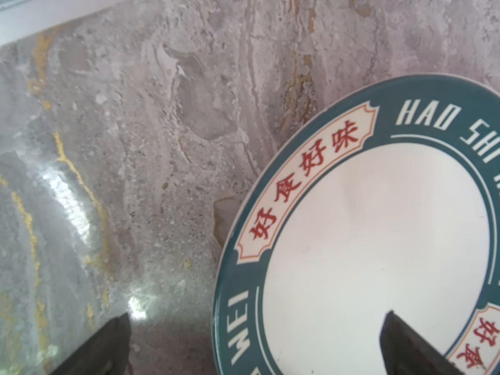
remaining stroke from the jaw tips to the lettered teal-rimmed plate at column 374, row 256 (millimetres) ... 41
